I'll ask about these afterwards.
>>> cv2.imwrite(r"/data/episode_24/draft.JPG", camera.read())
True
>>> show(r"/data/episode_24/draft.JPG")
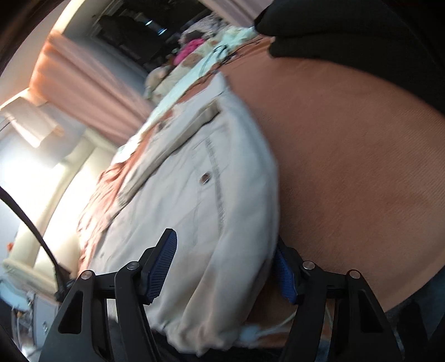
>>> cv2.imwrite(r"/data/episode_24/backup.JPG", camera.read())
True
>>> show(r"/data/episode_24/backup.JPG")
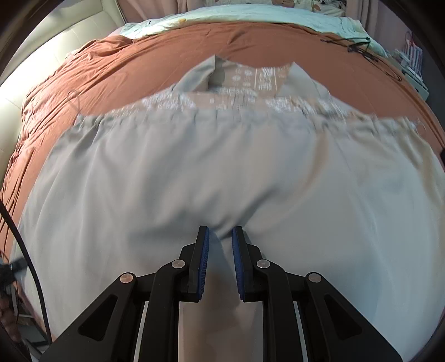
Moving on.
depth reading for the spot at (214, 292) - 4.1 in.
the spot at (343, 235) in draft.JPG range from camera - 3.5 in.
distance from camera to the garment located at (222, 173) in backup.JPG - 5.6 in.
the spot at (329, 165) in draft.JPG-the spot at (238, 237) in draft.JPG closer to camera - The spot at (238, 237) in draft.JPG.
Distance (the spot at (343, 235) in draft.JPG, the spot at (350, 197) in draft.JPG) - 1.1 in.
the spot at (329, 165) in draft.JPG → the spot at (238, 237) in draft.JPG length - 3.8 in.
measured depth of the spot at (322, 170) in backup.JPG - 5.3 in.
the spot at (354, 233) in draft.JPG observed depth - 3.3 in.
